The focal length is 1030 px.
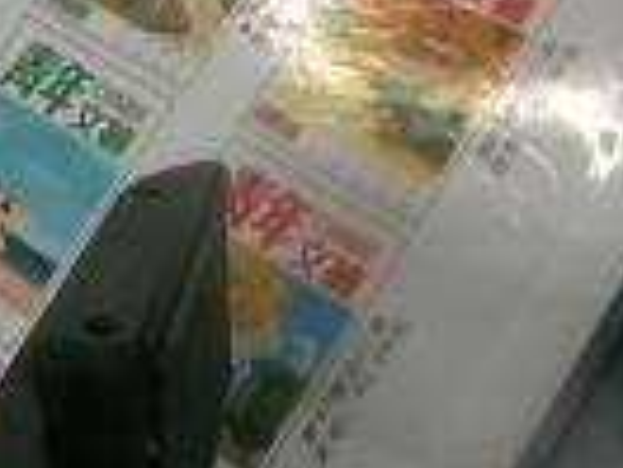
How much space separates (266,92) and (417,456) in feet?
0.154

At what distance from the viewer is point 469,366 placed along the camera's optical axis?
10.2cm

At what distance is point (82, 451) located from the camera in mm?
74

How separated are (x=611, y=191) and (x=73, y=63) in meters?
0.075

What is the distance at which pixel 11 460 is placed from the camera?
64mm

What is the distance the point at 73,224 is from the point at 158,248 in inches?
1.98

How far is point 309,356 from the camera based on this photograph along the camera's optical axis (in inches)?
4.38

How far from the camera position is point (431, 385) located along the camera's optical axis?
4.07 inches

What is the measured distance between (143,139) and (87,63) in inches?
0.61

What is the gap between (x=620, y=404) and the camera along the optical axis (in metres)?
0.104

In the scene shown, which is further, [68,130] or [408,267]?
[68,130]

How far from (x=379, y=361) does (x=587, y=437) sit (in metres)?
0.022

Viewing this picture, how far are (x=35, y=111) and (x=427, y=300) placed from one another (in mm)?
63

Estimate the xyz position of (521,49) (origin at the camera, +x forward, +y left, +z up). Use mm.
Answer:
(109, -23, 20)

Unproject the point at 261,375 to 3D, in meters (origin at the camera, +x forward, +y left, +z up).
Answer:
(0.113, 0.005, -0.015)

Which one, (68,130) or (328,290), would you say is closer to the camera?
(328,290)

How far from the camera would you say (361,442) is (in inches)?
4.15

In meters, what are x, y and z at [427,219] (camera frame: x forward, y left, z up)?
(0.109, -0.012, 0.002)

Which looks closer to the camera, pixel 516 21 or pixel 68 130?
pixel 516 21

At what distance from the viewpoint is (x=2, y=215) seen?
0.137m

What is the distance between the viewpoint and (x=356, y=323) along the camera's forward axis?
0.360 ft
